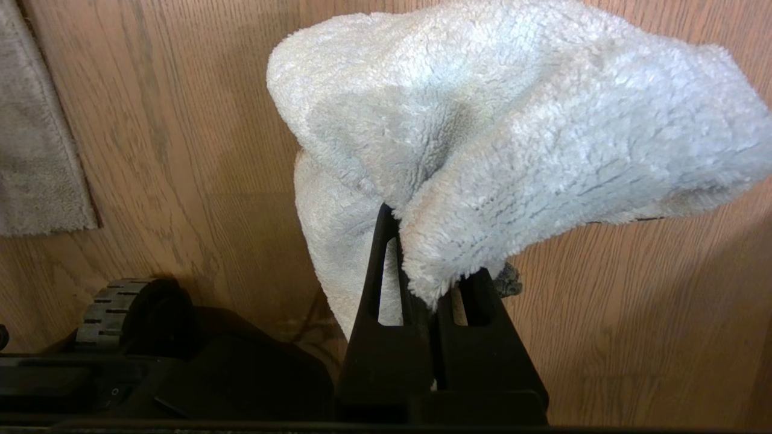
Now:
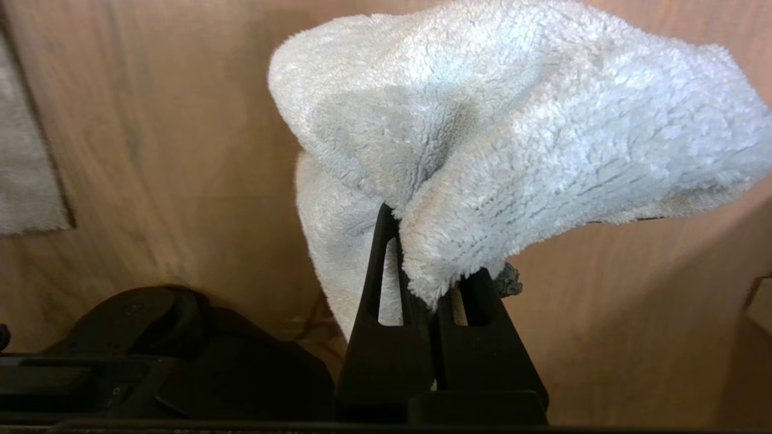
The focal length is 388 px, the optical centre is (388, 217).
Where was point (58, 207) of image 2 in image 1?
[84, 206]
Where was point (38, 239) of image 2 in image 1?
[64, 239]
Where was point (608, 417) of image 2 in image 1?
[638, 411]
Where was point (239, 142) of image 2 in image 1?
[266, 137]
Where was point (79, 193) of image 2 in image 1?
[105, 192]
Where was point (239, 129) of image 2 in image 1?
[267, 124]
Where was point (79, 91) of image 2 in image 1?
[106, 88]
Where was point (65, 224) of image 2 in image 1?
[91, 224]
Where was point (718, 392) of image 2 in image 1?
[752, 385]
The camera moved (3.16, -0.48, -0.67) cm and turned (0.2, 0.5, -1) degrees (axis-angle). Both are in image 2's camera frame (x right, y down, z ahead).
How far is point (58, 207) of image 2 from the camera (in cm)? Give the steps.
Same point in image 1: (84, 206)
Lens distortion: small
With the camera's turn undone = (84, 206) rotated by (-0.2, -0.5, 1) degrees = (79, 202)
Parallax in x = 79 - 58 = 21 px
Pixels from centre = 79 - 388 = -309 px
Depth = (focal length * move right - pixels from centre * move ahead) / parallax = (388 * 3.16 - (-309) * (-0.67)) / 21 = (1226.08 - 207.03) / 21 = 1019.05 / 21 = 48.5 cm
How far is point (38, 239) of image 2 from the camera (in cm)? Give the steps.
Same point in image 1: (64, 239)
Lens distortion: small
With the camera's turn undone = (64, 239) rotated by (-0.2, -0.5, 1) degrees = (58, 235)
Parallax in x = 58 - 38 = 20 px
Pixels from centre = 58 - 388 = -330 px
Depth = (focal length * move right - pixels from centre * move ahead) / parallax = (388 * 3.16 - (-330) * (-0.67)) / 20 = (1226.08 - 221.1) / 20 = 1004.98 / 20 = 50.2 cm
